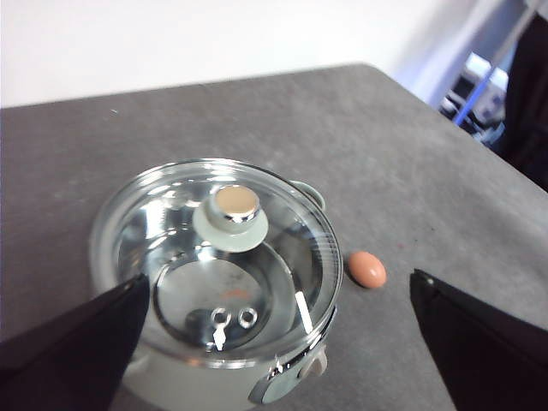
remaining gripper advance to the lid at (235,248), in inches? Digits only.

7.6

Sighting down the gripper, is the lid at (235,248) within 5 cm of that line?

No

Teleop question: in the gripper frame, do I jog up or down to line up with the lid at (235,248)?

down

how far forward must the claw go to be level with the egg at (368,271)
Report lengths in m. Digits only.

0.361

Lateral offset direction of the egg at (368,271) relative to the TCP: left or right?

right

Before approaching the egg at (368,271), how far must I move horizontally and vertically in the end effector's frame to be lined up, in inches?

4.8 right, then 8.1 down

